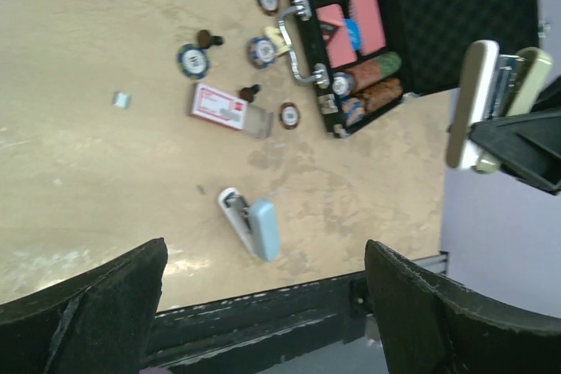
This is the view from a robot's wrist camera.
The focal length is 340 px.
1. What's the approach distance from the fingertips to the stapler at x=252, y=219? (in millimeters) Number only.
148
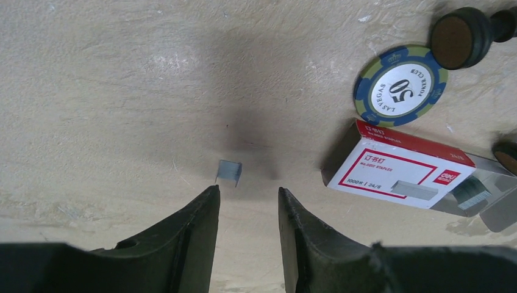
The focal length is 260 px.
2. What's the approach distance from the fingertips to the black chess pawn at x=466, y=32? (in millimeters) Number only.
6
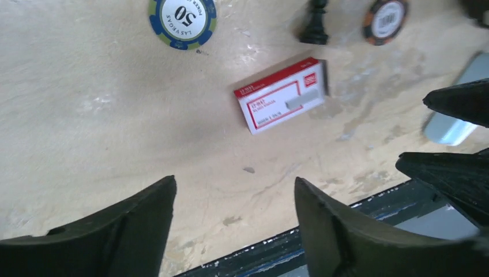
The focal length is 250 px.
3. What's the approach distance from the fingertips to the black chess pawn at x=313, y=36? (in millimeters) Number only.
83
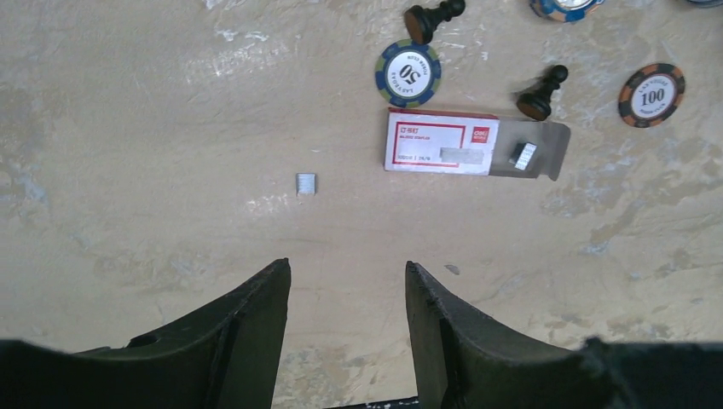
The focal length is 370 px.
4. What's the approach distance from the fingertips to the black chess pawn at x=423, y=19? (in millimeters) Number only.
121
